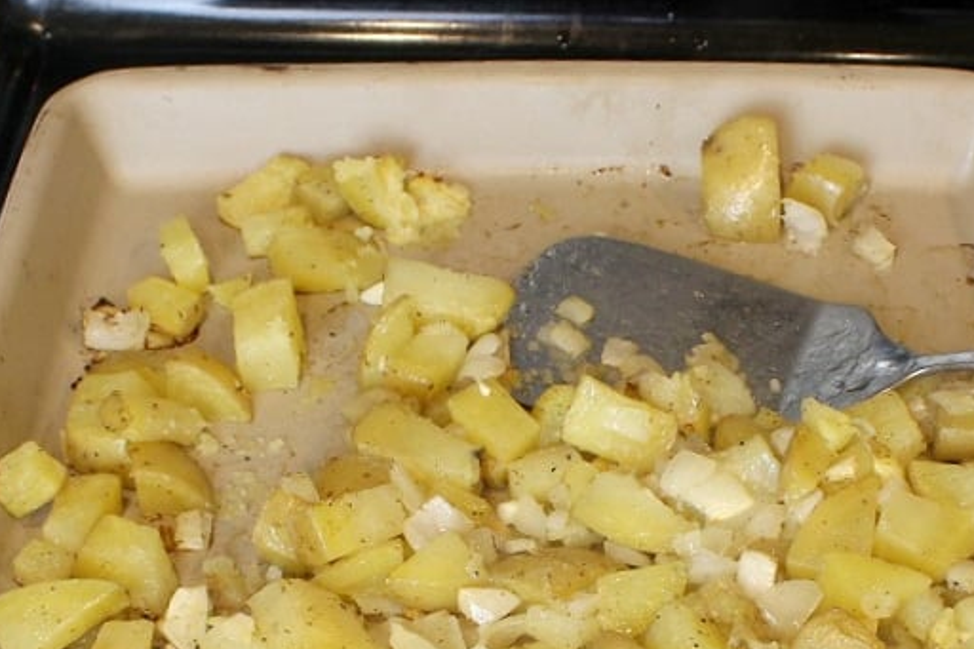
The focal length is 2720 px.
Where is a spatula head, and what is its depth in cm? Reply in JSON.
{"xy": [691, 314], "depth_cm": 67.6}
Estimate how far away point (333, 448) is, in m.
0.654
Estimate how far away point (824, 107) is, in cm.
71.1
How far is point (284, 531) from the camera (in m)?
0.623
